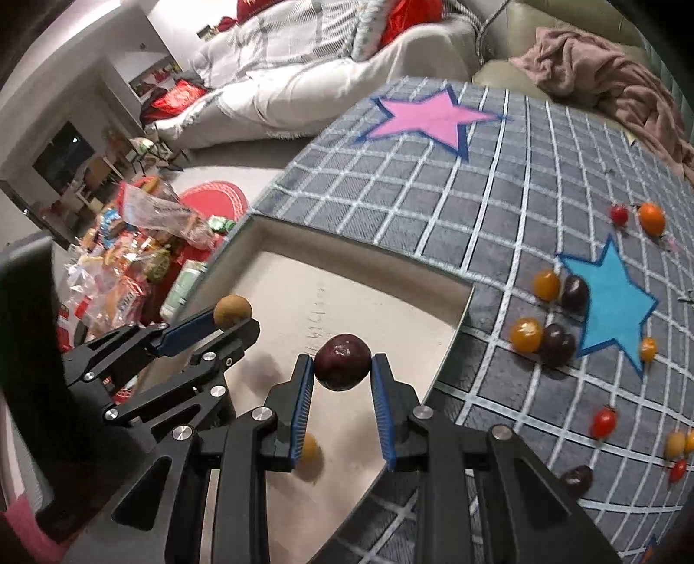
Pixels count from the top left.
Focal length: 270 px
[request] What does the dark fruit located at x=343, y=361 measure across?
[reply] Approx. 2.8 cm
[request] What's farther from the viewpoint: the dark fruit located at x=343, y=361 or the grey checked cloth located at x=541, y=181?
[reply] The grey checked cloth
